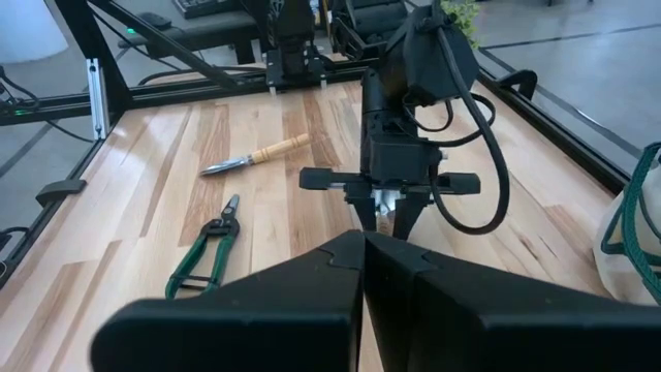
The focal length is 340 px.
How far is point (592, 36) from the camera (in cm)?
298.2
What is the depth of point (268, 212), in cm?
43.0
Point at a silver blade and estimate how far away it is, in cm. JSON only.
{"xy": [238, 161], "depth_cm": 49.9}
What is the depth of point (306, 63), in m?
0.694
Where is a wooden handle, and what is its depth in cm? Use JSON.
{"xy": [264, 154], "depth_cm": 50.8}
